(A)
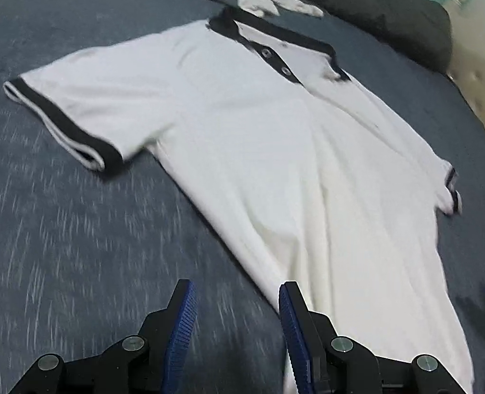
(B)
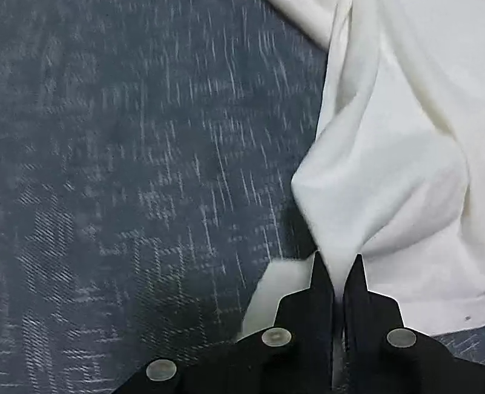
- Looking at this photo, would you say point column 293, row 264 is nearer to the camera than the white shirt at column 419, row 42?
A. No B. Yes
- B
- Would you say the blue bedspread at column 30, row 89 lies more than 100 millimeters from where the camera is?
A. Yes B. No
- A
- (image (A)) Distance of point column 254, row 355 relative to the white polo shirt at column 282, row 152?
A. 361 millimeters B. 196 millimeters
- B
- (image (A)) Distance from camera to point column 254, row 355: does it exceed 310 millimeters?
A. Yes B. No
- B
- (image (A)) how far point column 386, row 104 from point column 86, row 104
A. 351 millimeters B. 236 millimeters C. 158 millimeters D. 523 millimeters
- D
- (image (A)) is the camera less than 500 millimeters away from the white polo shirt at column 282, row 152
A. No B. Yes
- B
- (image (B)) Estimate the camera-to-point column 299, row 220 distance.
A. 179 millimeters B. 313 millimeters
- A
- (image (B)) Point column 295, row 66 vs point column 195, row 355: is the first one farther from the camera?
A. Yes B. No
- A
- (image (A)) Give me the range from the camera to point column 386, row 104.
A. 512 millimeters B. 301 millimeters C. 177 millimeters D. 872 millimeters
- A
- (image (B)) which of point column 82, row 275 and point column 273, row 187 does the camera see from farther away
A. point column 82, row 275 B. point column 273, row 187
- B
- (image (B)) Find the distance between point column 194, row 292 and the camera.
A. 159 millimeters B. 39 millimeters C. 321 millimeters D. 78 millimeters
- A
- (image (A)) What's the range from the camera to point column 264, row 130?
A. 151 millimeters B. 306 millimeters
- B
